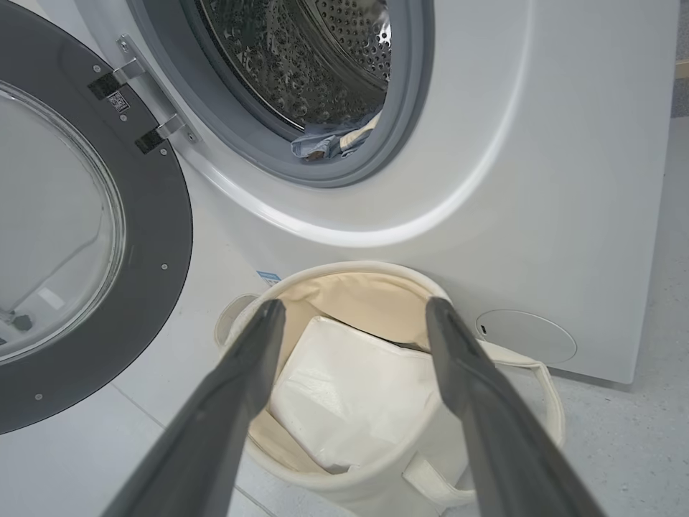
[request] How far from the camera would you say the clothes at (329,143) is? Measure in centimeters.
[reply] 43.0 cm
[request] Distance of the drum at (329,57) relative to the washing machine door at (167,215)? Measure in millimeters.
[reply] 427 mm
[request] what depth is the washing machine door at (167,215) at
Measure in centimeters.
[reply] 48.7 cm
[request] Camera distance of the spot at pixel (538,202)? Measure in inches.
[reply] 10.8 in
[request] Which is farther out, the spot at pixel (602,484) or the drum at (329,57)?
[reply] the drum at (329,57)
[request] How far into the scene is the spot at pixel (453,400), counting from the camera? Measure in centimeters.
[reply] 8.0 cm
